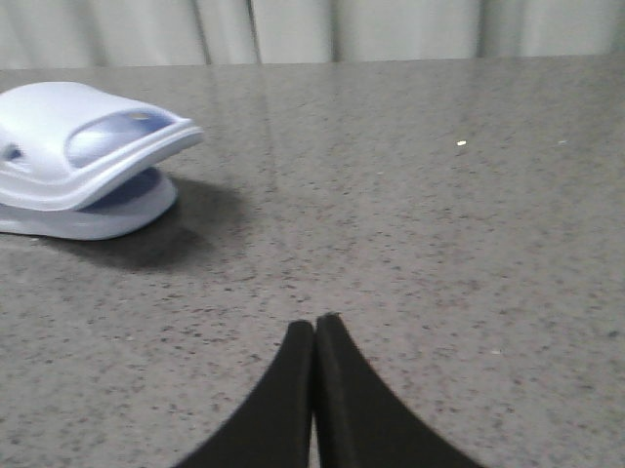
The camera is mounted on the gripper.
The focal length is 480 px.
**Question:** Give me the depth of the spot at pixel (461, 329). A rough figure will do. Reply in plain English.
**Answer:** The camera is separated from the spot at pixel (461, 329) by 23 cm.

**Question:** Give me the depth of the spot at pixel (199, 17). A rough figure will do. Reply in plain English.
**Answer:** The camera is separated from the spot at pixel (199, 17) by 61 cm.

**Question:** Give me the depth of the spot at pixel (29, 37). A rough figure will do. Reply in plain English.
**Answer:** The camera is separated from the spot at pixel (29, 37) by 69 cm.

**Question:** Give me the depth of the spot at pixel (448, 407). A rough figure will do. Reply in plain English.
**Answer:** The camera is separated from the spot at pixel (448, 407) by 20 cm.

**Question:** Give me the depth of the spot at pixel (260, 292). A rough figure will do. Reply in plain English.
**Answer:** The camera is separated from the spot at pixel (260, 292) by 27 cm.

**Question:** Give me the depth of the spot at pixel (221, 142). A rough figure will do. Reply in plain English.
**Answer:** The camera is separated from the spot at pixel (221, 142) by 44 cm.

